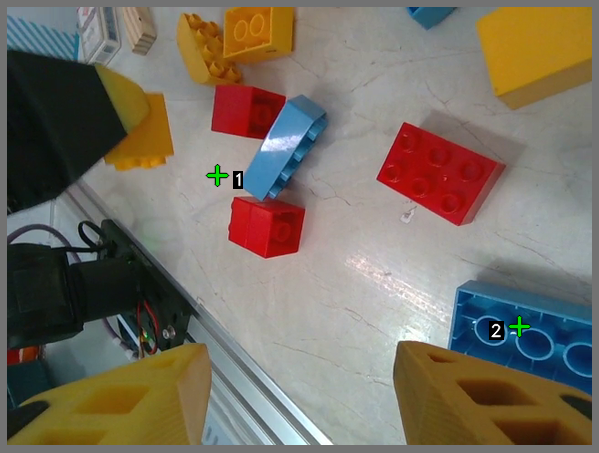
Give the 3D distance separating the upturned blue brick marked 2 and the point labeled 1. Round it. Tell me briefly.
~24 centimetres
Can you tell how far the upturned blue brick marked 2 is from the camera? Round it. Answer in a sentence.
It's about 15 centimetres away.
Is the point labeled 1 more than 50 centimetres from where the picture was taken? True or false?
false
